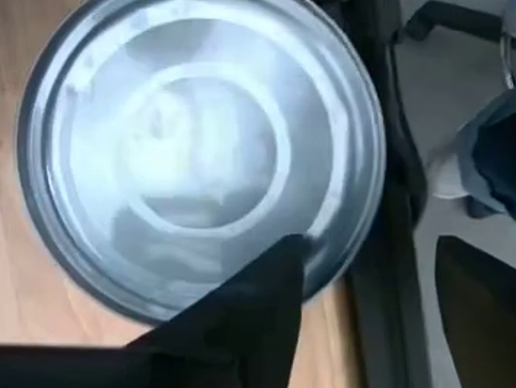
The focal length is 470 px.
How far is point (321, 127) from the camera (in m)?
0.111
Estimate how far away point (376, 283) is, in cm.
14.1
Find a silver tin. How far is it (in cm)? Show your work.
Location: (198, 149)
Endpoints: (17, 168), (380, 108)
Span in pixels = √((380 - 17)² + (168 - 108)²) = 368 px
Actual span ≈ 8.4 cm
Depth = focal length × actual span / span in pixels = 470 × 8.4 / 368 = 10.7 cm
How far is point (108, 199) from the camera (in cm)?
11.2
